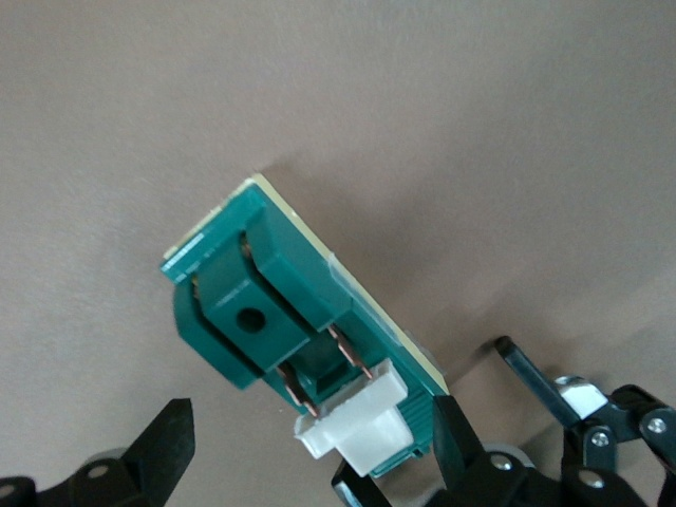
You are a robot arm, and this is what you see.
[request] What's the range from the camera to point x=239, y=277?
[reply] 116 mm.
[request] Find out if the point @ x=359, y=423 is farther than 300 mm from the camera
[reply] No.
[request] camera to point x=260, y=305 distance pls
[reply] It's about 115 mm away.
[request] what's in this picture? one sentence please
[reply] a green plastic part with a white piece and copper-coloured metal bits on it sits at an angle against a plain greyish-beige surface, with black gripper fingers at the bottom of the view.
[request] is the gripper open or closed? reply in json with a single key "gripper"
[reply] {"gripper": "open"}
